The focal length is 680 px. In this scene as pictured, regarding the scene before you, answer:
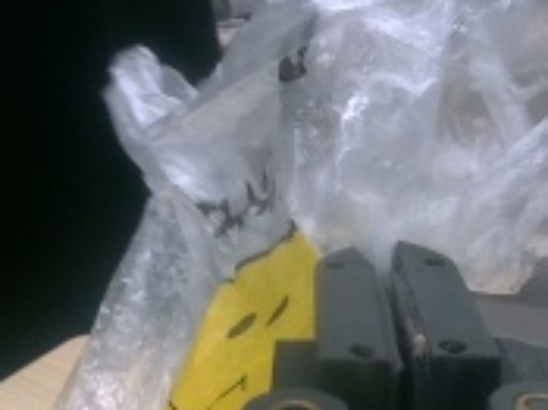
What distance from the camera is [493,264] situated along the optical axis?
0.128 meters

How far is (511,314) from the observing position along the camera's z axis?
5.967ft

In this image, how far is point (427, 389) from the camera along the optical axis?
7.6 cm

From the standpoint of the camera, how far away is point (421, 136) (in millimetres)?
138

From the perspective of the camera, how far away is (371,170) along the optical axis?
138 millimetres

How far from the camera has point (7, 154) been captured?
106.7 centimetres
